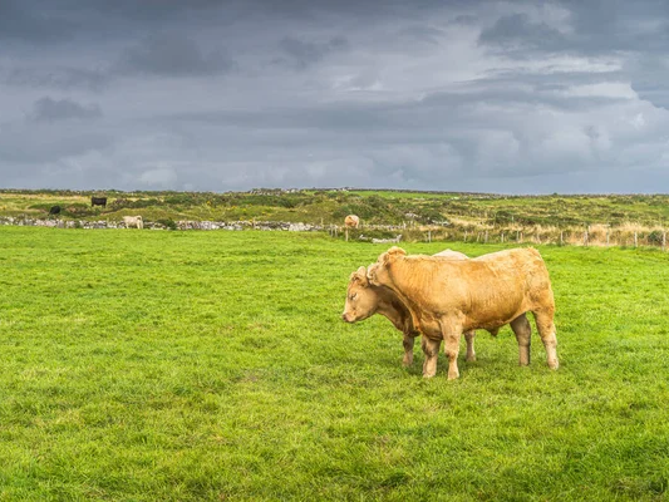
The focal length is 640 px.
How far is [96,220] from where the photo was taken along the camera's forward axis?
65.8 meters

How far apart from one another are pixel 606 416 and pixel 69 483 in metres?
7.15

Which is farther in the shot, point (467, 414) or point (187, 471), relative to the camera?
point (467, 414)

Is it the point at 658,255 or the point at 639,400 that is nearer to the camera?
the point at 639,400

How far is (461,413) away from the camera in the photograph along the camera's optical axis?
9555 mm

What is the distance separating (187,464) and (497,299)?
638 centimetres

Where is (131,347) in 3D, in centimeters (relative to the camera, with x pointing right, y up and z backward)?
(-462, -219, -1464)

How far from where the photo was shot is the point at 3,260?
30578 mm

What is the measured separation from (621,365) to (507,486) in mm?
6077

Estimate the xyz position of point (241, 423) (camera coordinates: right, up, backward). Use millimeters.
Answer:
(-1375, -2557, -9510)

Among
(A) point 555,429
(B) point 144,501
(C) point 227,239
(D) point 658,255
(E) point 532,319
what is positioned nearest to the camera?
(B) point 144,501

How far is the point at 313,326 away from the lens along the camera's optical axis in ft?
55.5

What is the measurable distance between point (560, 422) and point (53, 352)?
10.6 meters

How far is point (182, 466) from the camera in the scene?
7.97 meters

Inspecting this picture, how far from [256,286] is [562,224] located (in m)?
57.0

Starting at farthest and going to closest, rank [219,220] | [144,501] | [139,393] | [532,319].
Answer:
1. [219,220]
2. [532,319]
3. [139,393]
4. [144,501]

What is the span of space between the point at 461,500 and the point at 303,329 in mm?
9928

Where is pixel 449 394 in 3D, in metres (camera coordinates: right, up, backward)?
(1.90, -2.36, -10.50)

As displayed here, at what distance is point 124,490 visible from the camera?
7524mm

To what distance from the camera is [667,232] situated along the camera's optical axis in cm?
4334

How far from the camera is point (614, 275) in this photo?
25.8 metres

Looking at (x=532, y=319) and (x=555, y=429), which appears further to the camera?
(x=532, y=319)

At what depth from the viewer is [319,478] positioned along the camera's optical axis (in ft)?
24.7
